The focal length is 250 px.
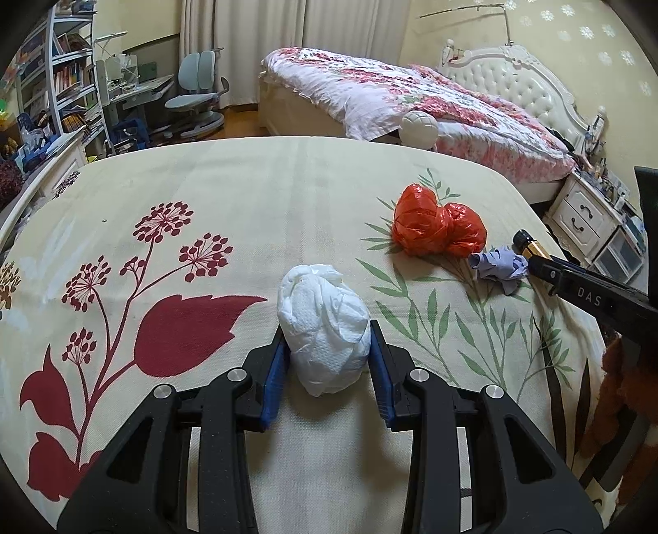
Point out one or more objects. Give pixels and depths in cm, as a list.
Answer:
- orange bag (436, 226): 15.1 cm
- white tissue wad (325, 328): 8.9 cm
- floral tablecloth (267, 205): 19.9 cm

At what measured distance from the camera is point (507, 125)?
2.446 feet

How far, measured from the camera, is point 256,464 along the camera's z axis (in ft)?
0.273

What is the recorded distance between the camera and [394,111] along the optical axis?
509 mm

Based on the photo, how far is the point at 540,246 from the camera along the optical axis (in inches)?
6.77

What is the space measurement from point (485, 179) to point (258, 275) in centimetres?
32.7

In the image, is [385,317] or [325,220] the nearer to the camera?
[385,317]

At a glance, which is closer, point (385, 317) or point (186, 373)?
point (186, 373)

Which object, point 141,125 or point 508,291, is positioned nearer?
point 508,291

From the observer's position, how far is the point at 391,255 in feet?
0.573

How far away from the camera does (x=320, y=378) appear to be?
0.295 ft

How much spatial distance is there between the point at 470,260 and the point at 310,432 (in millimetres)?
144

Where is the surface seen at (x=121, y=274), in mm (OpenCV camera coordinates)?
(-151, 6, 138)

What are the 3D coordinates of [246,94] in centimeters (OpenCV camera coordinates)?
(-88.4, -180.0, 212.5)

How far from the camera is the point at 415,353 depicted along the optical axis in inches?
5.03

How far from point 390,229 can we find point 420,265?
0.127 ft

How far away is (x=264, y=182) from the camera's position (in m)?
0.221

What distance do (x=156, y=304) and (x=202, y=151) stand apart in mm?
216
